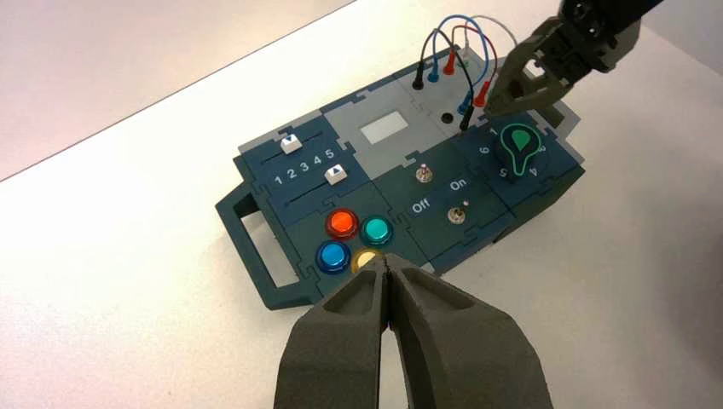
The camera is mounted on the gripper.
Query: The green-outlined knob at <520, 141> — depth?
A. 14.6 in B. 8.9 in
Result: A.
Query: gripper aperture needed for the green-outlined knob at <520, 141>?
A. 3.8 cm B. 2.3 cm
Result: A.
